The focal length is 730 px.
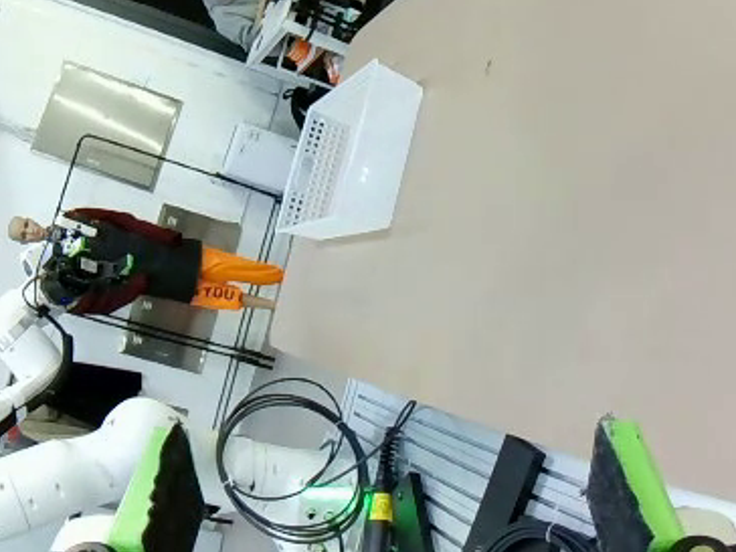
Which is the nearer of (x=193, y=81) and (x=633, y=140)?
(x=633, y=140)

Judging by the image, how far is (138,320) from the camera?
419.9 cm

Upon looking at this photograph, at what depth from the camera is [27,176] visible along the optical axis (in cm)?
397.6

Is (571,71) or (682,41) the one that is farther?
(571,71)

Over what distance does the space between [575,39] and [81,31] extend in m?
4.18

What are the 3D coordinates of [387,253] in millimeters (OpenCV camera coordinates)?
(23, -26, 880)

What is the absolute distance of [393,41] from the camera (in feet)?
3.57

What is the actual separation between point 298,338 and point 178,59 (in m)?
3.65

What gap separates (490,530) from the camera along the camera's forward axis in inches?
29.41

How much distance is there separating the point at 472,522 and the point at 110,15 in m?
4.19

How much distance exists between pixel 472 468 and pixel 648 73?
50.9 cm

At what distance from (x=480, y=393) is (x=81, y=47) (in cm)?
420.0

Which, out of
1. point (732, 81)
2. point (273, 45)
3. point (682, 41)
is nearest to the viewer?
point (732, 81)

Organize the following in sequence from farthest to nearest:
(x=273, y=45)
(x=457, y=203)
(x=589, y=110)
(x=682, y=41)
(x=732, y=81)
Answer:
(x=273, y=45) → (x=457, y=203) → (x=589, y=110) → (x=682, y=41) → (x=732, y=81)

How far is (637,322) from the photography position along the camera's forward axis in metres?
0.45

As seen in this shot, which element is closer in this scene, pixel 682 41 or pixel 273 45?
pixel 682 41

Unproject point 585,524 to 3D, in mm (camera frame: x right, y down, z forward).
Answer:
(203, 238, 647)

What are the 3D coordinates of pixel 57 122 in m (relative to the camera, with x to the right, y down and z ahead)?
(-1.859, -0.893, 4.043)

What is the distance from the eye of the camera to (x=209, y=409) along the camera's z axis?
4366mm

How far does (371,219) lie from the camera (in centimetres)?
90.5

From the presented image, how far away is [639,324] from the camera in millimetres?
451

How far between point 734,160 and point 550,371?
20.6 cm

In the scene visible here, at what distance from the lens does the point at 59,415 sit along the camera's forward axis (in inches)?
154.31
